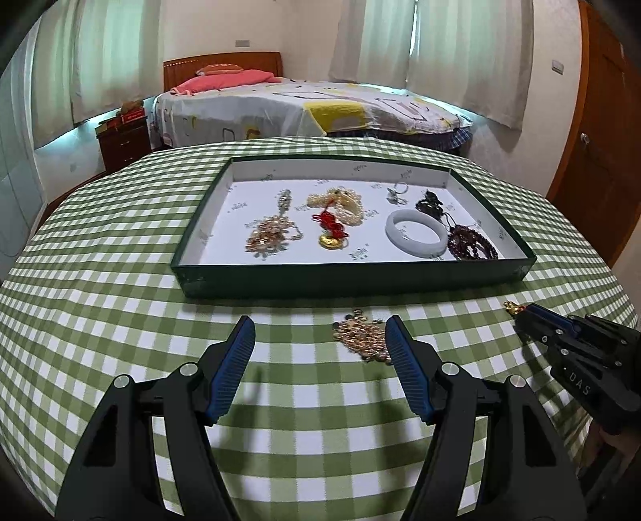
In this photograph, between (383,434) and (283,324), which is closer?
(383,434)

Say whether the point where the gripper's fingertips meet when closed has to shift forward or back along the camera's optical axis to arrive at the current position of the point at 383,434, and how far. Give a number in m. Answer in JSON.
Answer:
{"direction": "back", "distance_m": 0.023}

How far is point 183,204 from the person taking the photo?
0.883 feet

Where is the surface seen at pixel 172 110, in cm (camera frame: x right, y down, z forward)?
(-95.7, -95.5, 116.6)

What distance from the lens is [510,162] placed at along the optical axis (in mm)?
1215

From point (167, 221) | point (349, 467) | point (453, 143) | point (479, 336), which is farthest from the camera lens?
point (453, 143)

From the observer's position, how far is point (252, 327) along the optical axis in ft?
0.367

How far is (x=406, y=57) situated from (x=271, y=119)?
1528 mm

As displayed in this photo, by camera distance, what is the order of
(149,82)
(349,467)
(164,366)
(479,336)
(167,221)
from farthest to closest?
(149,82), (167,221), (479,336), (164,366), (349,467)

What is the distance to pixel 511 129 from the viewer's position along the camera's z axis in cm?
109.1

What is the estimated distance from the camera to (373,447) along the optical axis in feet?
0.334

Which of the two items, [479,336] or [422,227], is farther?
[422,227]

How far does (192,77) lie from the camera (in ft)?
5.317

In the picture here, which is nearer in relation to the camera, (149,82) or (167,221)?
(167,221)

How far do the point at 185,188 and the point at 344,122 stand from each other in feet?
1.567

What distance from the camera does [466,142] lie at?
54.46 inches

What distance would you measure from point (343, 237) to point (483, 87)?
1.694 m

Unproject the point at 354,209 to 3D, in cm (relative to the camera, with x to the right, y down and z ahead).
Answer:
(3.6, -5.3, 25.9)

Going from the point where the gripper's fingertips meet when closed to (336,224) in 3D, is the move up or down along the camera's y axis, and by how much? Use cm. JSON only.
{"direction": "up", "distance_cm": 6.7}

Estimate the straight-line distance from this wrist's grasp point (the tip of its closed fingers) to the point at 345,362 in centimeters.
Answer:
3.5

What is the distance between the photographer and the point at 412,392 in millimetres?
75

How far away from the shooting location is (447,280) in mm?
179

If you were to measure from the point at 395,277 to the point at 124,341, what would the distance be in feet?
0.674

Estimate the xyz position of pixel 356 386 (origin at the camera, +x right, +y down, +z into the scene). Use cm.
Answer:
(2.1, 7.5, 13.1)

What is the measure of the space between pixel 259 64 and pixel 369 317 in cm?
292.2

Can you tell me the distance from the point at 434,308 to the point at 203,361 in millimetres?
165

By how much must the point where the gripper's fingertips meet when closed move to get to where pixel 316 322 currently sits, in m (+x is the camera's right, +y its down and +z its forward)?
(-0.003, 0.008, 0.033)
